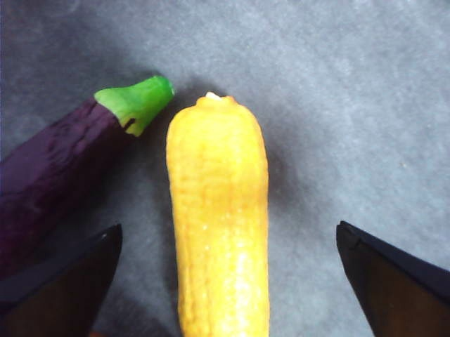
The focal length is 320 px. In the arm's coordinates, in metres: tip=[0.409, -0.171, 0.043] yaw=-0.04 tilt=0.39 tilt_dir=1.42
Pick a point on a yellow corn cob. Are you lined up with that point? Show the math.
Yellow corn cob: pixel (219, 217)
Going straight down, the gripper lands at: (230, 233)
Offset right in the image: about -0.004 m
Offset up in the image: about 0.007 m
Image right, in the arm's axes = (cos(yaw), sin(yaw)) = (cos(-0.04), sin(-0.04)) = (0.999, -0.040)
Image up, in the arm's axes = (-sin(yaw), cos(yaw)) = (0.040, 0.999)
Move = offset right * image right + offset up * image up = -0.004 * (0.999, -0.040) + 0.007 * (0.040, 0.999) = (-0.004, 0.007) m
Goal = tip + move = (0.409, -0.171) + (-0.004, 0.007) = (0.405, -0.164) m
Distance to move = sqrt((-0.004)^2 + 0.007^2) = 0.008 m
Lined up (within 0.02 m)? 0.008 < 0.02, so yes
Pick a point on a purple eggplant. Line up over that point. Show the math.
Purple eggplant: pixel (63, 162)
Going straight down, the gripper lands at: (230, 233)
Offset right in the image: about -0.069 m
Offset up in the image: about 0.029 m
Image right, in the arm's axes = (cos(yaw), sin(yaw)) = (cos(-0.04), sin(-0.04)) = (0.999, -0.040)
Image up, in the arm's axes = (-sin(yaw), cos(yaw)) = (0.040, 0.999)
Move = offset right * image right + offset up * image up = -0.069 * (0.999, -0.040) + 0.029 * (0.040, 0.999) = (-0.068, 0.032) m
Goal = tip + move = (0.409, -0.171) + (-0.068, 0.032) = (0.341, -0.139) m
Distance to move = sqrt((-0.068)^2 + 0.032^2) = 0.075 m
Lined up before the move (within 0.02 m)? 0.075 >= 0.02, so no
